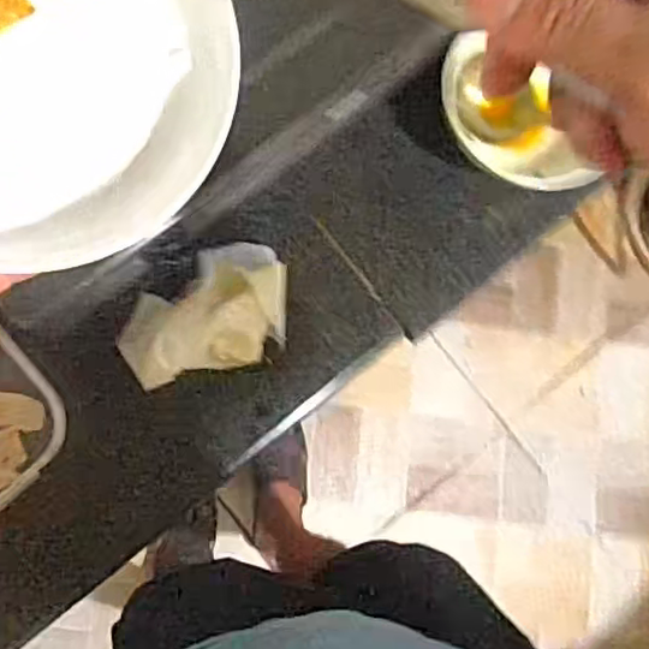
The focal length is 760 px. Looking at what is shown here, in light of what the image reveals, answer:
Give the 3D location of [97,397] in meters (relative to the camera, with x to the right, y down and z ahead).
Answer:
(-0.208, 0.067, 0.667)

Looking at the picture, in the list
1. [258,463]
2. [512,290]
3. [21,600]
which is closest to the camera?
[21,600]

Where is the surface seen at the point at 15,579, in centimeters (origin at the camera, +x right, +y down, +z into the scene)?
(-27.8, 22.8, 64.6)

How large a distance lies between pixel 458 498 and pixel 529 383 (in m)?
0.255

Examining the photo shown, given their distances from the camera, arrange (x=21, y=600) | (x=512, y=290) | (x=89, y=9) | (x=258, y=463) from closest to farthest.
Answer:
1. (x=89, y=9)
2. (x=21, y=600)
3. (x=258, y=463)
4. (x=512, y=290)

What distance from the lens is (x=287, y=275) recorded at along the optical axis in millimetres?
718

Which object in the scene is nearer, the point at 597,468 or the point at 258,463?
the point at 258,463

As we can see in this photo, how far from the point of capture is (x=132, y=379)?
26.63 inches

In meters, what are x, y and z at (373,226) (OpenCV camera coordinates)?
(0.041, -0.093, 0.739)

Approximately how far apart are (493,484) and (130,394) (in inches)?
35.76

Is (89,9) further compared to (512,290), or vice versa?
(512,290)

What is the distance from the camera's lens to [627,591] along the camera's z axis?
144.3 centimetres

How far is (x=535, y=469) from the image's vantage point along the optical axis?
4.716 feet

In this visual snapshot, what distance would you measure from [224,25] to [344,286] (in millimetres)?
412

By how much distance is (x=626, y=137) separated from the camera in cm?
23.7

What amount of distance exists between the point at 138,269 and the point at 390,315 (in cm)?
24.8

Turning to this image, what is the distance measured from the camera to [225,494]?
51.60 inches

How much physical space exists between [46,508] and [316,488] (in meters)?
0.755

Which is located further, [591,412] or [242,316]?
[591,412]

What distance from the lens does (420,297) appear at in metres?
0.761

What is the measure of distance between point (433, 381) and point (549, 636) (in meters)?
0.487

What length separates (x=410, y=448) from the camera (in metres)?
1.410

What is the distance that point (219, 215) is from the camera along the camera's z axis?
2.294 ft
